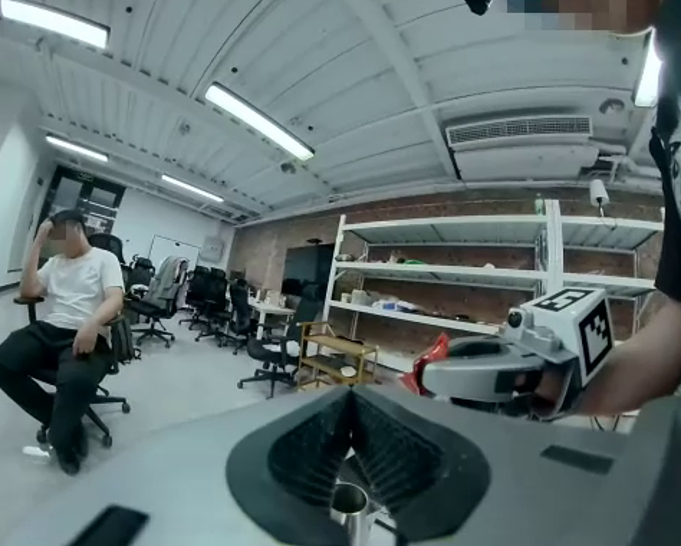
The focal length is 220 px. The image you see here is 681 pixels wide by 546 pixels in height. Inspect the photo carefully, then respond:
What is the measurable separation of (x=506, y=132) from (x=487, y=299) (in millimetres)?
1544

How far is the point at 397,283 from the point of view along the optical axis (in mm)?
2510

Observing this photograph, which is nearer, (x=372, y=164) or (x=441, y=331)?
(x=441, y=331)

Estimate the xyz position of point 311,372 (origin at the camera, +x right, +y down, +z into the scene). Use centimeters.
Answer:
(-36.7, 122.2, 249.8)

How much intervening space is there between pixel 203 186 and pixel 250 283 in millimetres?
2274

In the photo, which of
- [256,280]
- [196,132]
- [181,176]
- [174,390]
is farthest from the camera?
[256,280]

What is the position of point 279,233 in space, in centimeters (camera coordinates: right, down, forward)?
(-126.8, -82.3, 440.3)

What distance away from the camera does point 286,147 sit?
6.780ft

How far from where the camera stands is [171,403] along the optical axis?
1.30 meters

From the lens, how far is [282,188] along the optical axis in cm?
390.0

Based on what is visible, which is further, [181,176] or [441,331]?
[181,176]

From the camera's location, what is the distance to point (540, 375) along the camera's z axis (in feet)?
0.40

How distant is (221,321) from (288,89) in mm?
3374

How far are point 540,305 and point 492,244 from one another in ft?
7.26

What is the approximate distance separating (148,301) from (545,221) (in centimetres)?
443.6

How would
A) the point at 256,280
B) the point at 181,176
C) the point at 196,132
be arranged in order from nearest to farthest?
1. the point at 196,132
2. the point at 181,176
3. the point at 256,280

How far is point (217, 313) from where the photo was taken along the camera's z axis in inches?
125.32

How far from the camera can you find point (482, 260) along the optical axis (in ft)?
6.48

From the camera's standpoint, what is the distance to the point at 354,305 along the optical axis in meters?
2.09

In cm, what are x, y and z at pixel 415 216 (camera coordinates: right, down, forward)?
(93.8, -71.7, 258.4)

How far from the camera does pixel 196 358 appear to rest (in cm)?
233.4

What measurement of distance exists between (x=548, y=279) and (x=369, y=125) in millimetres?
1954

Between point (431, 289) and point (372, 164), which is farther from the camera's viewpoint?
point (372, 164)
